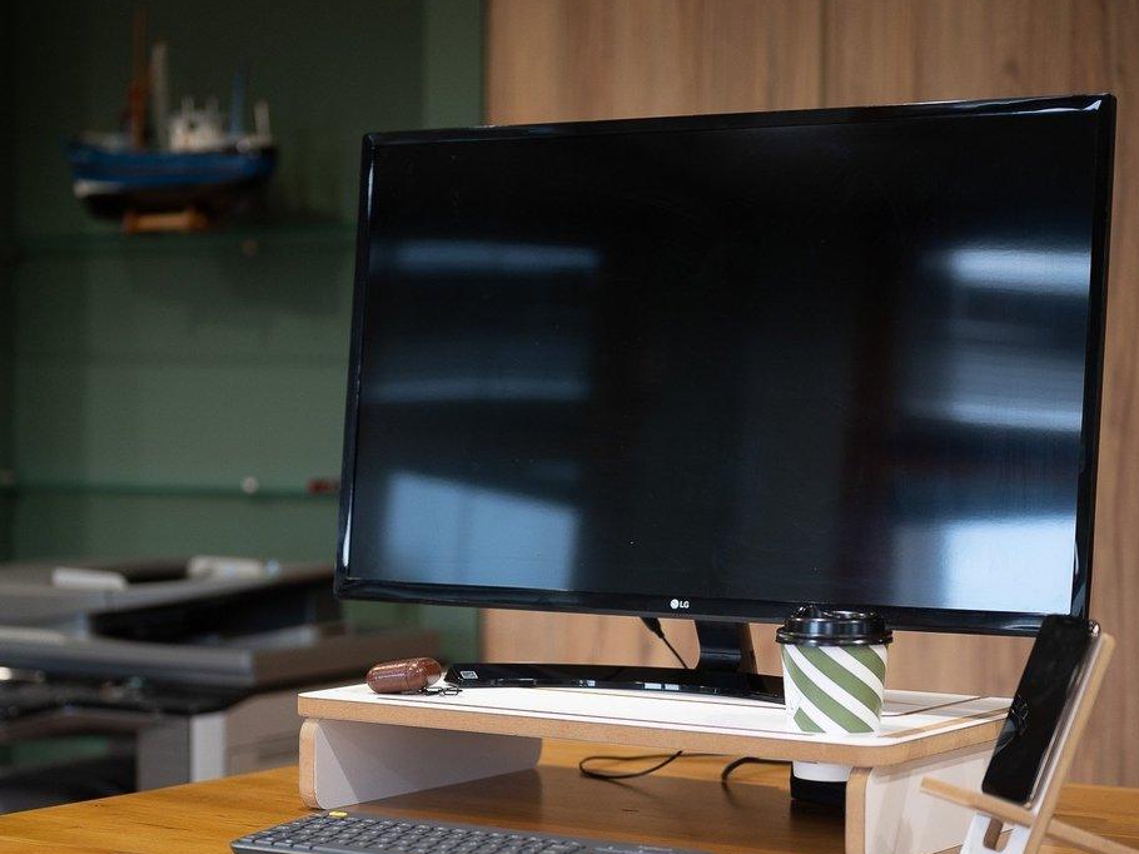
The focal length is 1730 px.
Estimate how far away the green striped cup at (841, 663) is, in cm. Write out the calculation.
Edges: (833, 609), (833, 736)
True size across the line of sight ≈ 9.6 cm
Size in the image = 736 − 609 = 127 px
Depth = focal length × true size / size in the image = 1730 × 9.6 / 127 = 130.8 cm
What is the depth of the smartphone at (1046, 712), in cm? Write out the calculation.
Edges: (1075, 616), (1003, 801)
True size across the line of sight ≈ 14.5 cm
Size in the image = √((1075 − 1003)² + (801 − 616)²) = 199 px
Depth = focal length × true size / size in the image = 1730 × 14.5 / 199 = 126.1 cm
